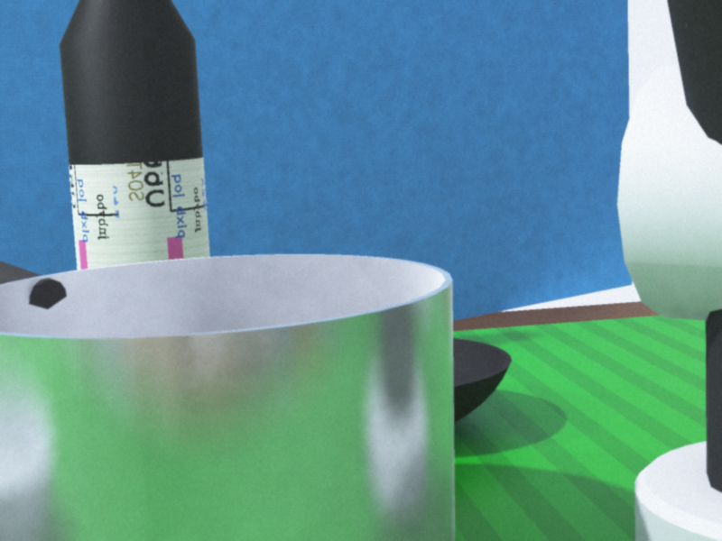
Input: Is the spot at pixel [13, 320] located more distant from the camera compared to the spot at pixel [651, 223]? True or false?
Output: True
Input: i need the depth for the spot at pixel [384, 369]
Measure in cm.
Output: 40.0cm
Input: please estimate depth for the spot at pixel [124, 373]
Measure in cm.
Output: 37.1cm
